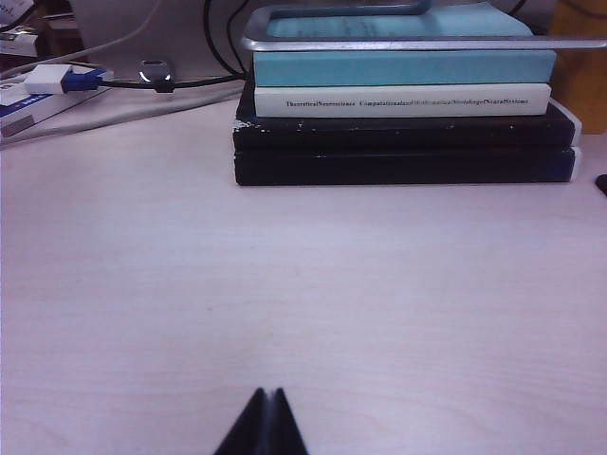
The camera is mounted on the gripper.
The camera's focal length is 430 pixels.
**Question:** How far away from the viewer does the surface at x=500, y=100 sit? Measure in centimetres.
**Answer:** 37.2 centimeters

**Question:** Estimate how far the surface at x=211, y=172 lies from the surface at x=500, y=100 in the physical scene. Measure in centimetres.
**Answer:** 26.2 centimeters

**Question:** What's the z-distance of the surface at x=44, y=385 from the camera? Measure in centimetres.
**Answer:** 22.7 centimeters

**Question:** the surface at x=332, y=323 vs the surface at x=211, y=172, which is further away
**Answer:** The surface at x=211, y=172

